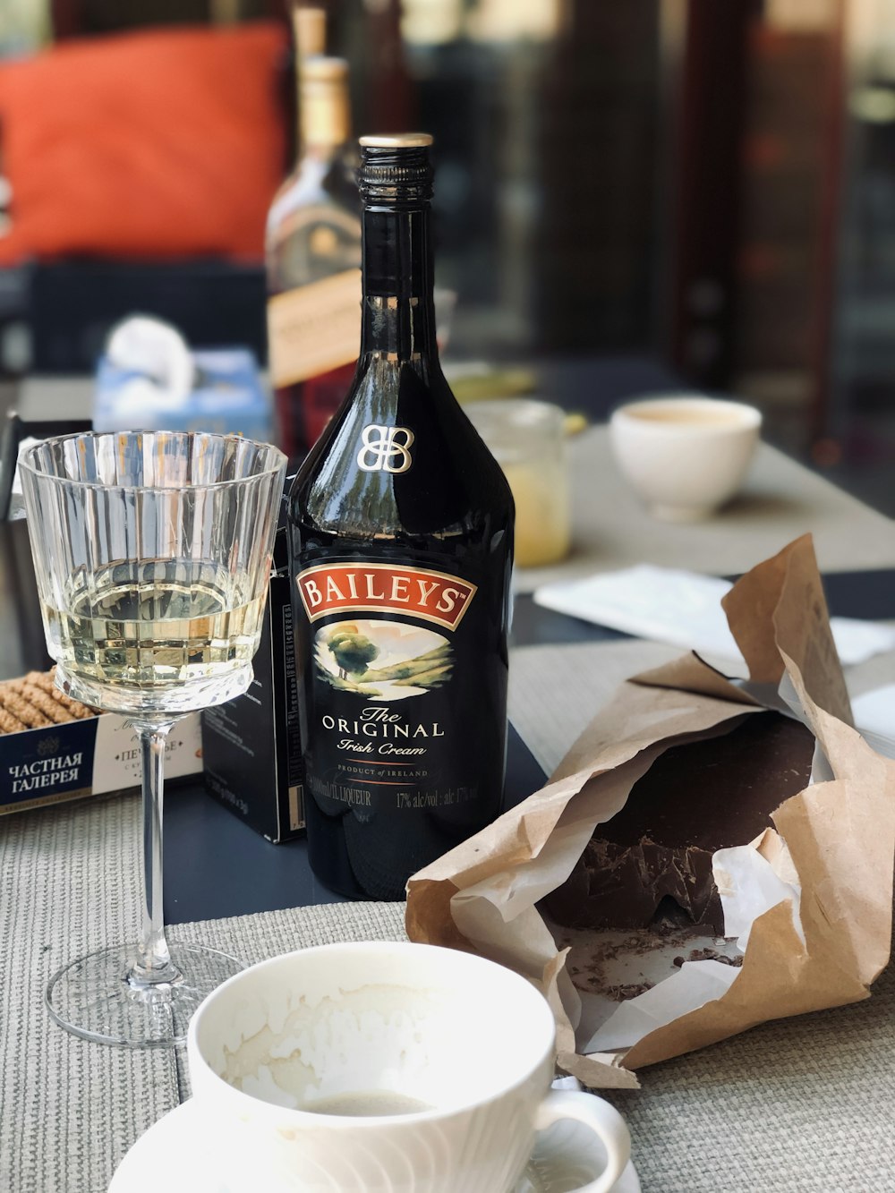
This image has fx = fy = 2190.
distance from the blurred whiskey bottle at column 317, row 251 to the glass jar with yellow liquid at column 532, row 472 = 23.8 cm
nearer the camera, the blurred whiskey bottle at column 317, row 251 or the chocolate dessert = the chocolate dessert
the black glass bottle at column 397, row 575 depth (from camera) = 77.6 cm
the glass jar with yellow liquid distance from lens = 120.8 cm
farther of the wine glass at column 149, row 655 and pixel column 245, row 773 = pixel column 245, row 773
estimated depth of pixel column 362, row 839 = 80.8 cm
